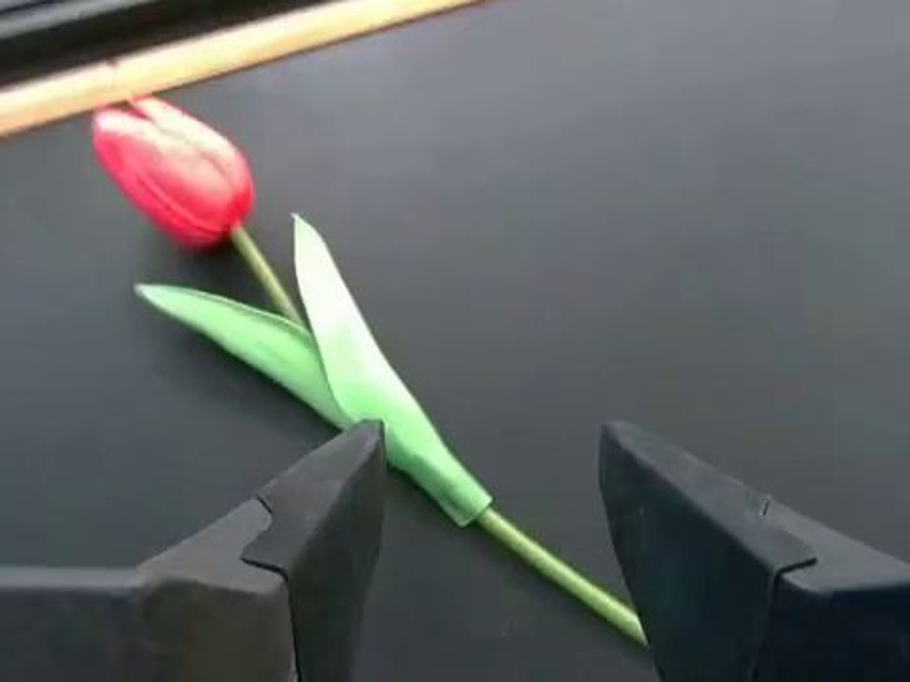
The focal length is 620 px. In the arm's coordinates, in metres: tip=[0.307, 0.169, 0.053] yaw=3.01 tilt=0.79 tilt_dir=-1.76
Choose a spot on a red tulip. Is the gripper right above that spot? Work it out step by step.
Red tulip: at (175, 169)
Where the gripper would land: (471, 510)
Gap right in the image: about -0.081 m
Gap up in the image: about 0.085 m
Image right, in the arm's axes = (cos(yaw), sin(yaw)) = (cos(3.01), sin(3.01)) = (-0.991, 0.131)
Image up, in the arm's axes = (-sin(yaw), cos(yaw)) = (-0.131, -0.991)
Move = gap right * image right + gap up * image up = -0.081 * (-0.991, 0.131) + 0.085 * (-0.131, -0.991) = (0.069, -0.095) m
Goal = tip + move = (0.307, 0.169) + (0.069, -0.095) = (0.376, 0.074) m
Length of the move = sqrt(0.069^2 + (-0.095)^2) = 0.117 m
Lined up (within 0.02 m)? 0.117 >= 0.02, so no
